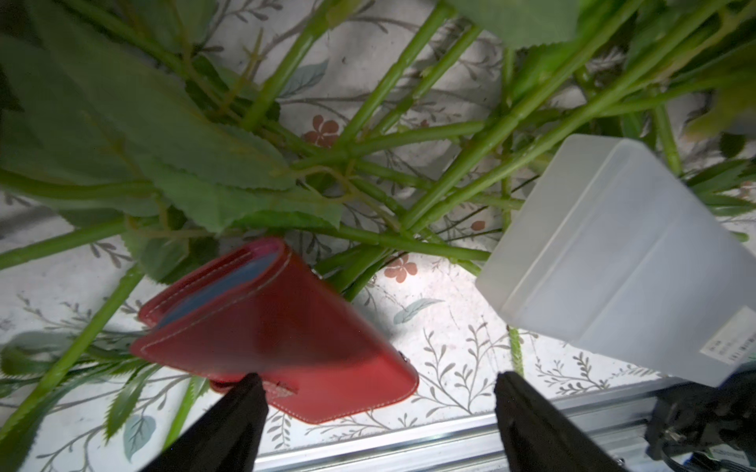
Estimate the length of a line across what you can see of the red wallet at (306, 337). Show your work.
Real span ~ 11.1 cm
Opposite edges: (174, 283), (418, 384)
Span in pixels = sqrt((418 - 174)**2 + (384 - 283)**2) = 264 px
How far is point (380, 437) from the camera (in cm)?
17.4
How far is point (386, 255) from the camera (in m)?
0.131
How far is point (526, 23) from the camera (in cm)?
8.4
